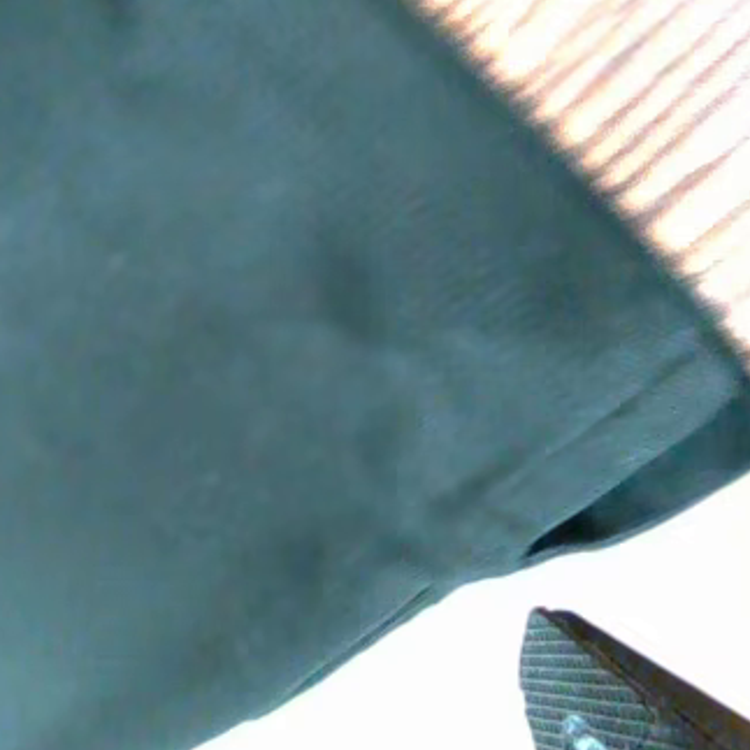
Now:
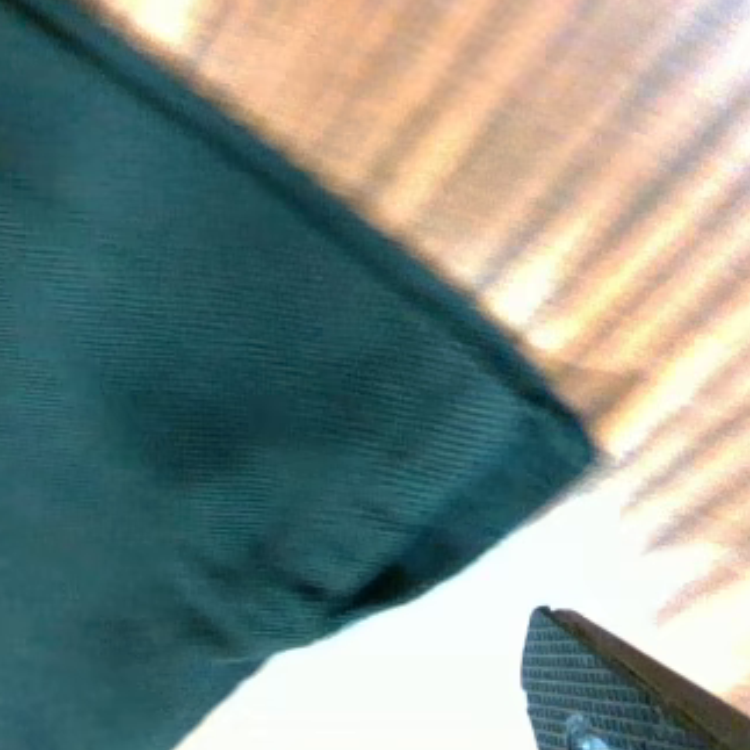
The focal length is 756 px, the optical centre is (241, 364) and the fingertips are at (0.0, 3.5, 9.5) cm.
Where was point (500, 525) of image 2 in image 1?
[687, 489]
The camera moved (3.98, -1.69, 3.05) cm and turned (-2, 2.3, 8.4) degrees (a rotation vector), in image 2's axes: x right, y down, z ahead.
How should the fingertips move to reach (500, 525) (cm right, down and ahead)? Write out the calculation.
Match in image 1: (687, 489)
Lens distortion: small
Corrected for the turn = (687, 489) rotated by (2, -2.3, -8.4) degrees = (657, 397)
Shift in x = 657 − 500 = 157 px
Pixels from centre = 657 − 241 = 416 px
Depth = (focal length × move right − pixels from centre × move ahead) / shift = (756 × 3.98 − 416 × 3.05) / 157 = (3008.88 − 1268.8) / 157 = 1740.08 / 157 = 11.1 cm
Right of the camera = (x − centre x) × depth / focal length = (500 − 241) × 11.1 / 756 = 3.8 cm
Down from the camera = (y − centre y) × depth / focal length = (525 − 364) × 11.1 / 756 = 2.4 cm
From the fingertips = (right, down, depth) − fingertips = (3.8, 2.4, 11.1) − (0.0, 3.5, 9.5) = (3.8, -1.1, 1.6) cm
Between the fingers? no
